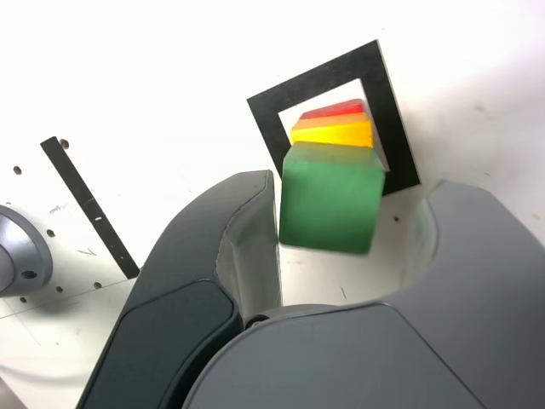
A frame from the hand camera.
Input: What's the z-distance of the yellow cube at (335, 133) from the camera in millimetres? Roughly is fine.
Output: Approx. 164 millimeters.
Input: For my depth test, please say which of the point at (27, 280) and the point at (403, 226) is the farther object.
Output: The point at (27, 280).
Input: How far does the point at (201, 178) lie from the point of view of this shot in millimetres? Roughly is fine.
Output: Approx. 279 millimeters.
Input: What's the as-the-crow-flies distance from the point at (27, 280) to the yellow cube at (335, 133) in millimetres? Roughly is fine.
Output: Approx. 353 millimeters.
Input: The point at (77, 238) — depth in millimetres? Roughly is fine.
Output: Approx. 330 millimeters.
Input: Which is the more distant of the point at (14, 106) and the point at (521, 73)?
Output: The point at (14, 106).
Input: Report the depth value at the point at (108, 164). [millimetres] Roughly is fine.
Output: Approx. 291 millimeters.
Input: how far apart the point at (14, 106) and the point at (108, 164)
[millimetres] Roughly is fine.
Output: Approx. 95 millimeters.
